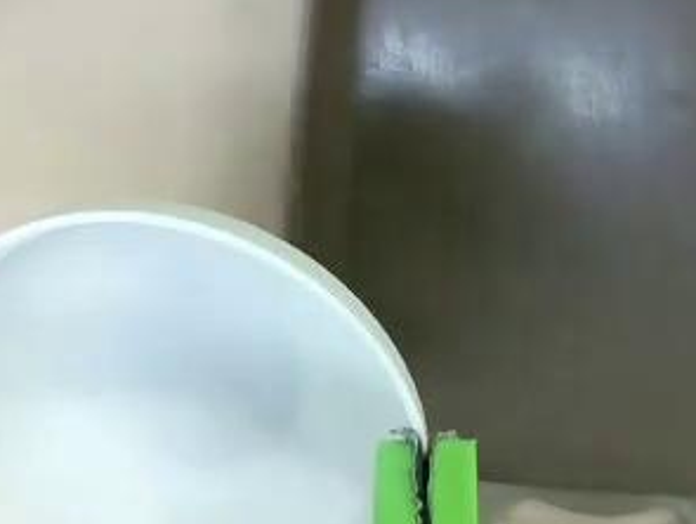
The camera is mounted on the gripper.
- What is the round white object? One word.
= Bowl
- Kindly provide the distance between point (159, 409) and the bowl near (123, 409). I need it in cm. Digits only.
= 0.8
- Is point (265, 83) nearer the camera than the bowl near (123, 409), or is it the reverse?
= bowl near (123, 409)
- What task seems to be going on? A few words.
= Gripping a bowl by its rim
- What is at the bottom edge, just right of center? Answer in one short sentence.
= It is a pair of bright green gripper fingers.
